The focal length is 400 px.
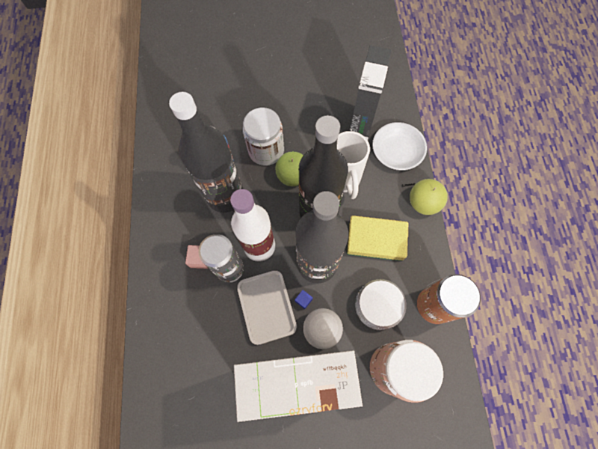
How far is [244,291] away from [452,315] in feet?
1.170

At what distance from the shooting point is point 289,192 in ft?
2.596

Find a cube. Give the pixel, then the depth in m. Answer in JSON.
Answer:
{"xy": [303, 299], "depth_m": 0.700}

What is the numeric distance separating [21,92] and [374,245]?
1.750m

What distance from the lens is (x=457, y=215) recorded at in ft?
4.900

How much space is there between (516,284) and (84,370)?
1354mm

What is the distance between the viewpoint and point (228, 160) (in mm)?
633

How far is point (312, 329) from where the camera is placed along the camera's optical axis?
0.646m

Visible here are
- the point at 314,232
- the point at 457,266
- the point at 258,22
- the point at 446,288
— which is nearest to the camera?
the point at 314,232

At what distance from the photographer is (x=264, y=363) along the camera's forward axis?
506 mm

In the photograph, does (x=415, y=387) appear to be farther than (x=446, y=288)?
No

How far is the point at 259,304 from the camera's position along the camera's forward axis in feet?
2.354

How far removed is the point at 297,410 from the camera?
488mm

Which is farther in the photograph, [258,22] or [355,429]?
[258,22]

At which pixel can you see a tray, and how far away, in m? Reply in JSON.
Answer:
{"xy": [266, 307], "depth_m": 0.715}

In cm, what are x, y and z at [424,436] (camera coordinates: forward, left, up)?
(64.8, -20.6, -34.7)

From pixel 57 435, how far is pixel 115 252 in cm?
40.1

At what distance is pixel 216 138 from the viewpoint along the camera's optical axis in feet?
1.936

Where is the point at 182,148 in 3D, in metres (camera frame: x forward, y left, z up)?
(0.587, 0.172, 0.113)

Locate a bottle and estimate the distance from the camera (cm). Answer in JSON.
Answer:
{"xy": [321, 239], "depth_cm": 52.5}
